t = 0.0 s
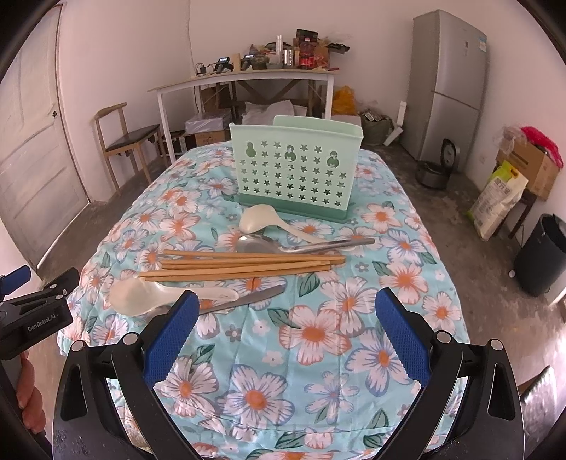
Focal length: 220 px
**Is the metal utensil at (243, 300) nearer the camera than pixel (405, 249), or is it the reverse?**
the metal utensil at (243, 300)

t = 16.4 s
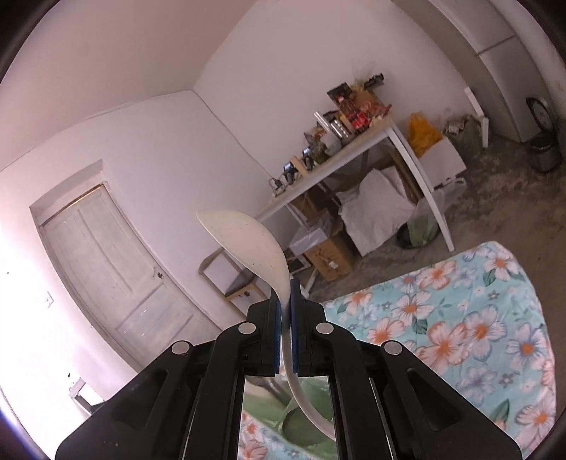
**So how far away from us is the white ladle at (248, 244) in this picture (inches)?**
about 3.9 inches

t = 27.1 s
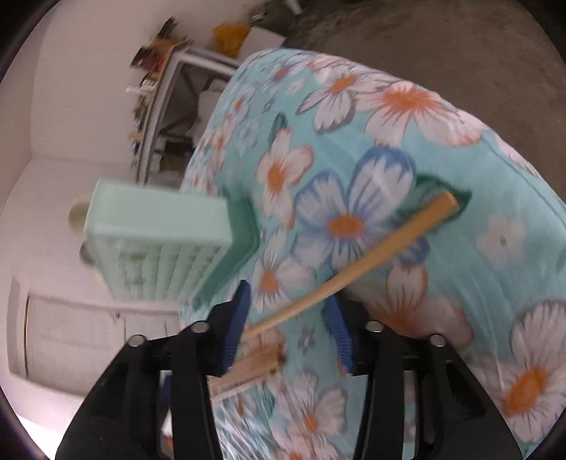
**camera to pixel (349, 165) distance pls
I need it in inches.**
about 3.7 inches

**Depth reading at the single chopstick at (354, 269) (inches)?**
about 3.4 inches

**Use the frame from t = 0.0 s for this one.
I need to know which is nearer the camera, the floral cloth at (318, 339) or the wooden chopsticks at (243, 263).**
the floral cloth

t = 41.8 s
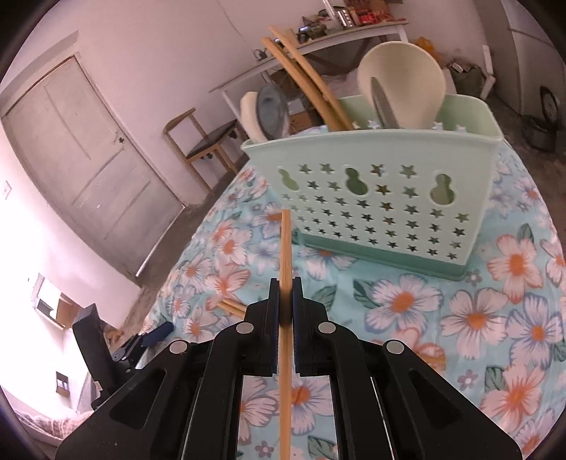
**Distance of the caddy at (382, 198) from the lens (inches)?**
about 5.2 inches

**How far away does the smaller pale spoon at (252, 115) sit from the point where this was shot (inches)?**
about 6.2 inches

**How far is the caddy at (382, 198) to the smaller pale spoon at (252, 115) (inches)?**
about 4.7 inches

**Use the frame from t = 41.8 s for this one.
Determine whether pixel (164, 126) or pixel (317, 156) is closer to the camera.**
pixel (317, 156)

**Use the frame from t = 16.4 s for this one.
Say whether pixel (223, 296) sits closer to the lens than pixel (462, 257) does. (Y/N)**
N

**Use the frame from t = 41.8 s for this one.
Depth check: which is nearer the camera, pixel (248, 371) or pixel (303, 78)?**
pixel (248, 371)

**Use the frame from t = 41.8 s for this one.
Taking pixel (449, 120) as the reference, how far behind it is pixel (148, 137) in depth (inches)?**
about 47.1 inches

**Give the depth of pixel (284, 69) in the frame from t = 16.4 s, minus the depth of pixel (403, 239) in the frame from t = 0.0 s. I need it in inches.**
58.8 inches

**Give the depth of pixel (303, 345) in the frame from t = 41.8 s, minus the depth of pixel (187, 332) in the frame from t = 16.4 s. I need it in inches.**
-59.7 inches

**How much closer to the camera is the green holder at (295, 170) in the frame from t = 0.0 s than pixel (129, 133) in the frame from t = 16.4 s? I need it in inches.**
53.7 inches

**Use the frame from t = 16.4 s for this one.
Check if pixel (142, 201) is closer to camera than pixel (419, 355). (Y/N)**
N

